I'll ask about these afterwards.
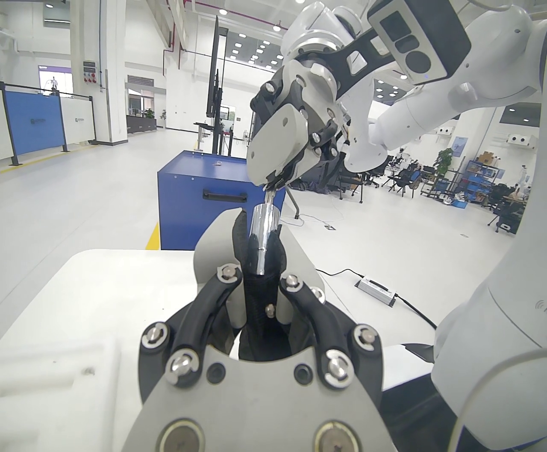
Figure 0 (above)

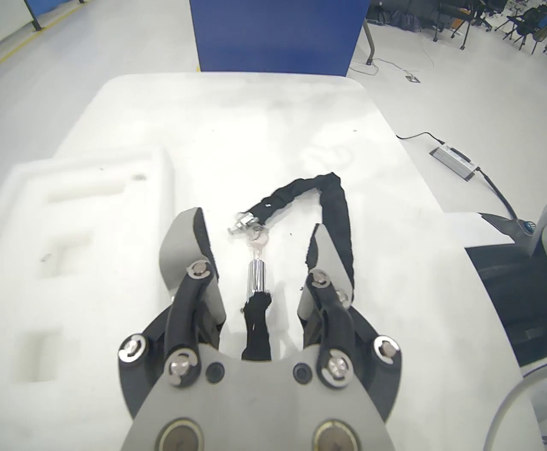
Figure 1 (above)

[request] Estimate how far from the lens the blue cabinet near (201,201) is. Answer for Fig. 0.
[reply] Roughly 2.1 ft.
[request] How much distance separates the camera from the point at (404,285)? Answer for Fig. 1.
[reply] Roughly 0.7 ft.
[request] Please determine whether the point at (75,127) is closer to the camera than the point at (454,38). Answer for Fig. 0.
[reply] No.
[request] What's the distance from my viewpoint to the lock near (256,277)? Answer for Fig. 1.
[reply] Roughly 0.6 ft.
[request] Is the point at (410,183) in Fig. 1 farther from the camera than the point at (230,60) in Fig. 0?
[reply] No.
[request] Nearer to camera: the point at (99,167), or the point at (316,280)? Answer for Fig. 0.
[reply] The point at (316,280).
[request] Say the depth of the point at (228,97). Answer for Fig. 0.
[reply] Roughly 18.9 ft.
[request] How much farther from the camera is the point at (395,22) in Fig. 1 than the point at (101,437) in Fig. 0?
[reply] 8.2 ft.
